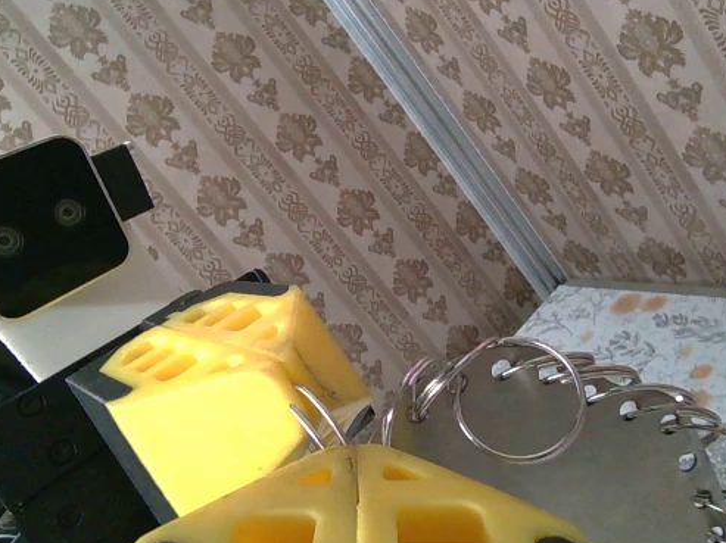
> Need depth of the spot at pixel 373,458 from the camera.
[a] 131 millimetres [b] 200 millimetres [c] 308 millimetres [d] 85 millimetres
[d] 85 millimetres
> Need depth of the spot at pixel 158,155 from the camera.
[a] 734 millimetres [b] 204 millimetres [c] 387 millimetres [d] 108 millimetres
[a] 734 millimetres
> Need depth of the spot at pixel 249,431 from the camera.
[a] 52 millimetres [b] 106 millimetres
[b] 106 millimetres
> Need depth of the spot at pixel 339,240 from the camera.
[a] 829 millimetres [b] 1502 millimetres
[a] 829 millimetres
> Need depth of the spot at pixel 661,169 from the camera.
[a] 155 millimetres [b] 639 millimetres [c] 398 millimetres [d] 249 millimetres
[b] 639 millimetres
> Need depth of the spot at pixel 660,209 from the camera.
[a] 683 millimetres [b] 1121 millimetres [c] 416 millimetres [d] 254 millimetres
[a] 683 millimetres
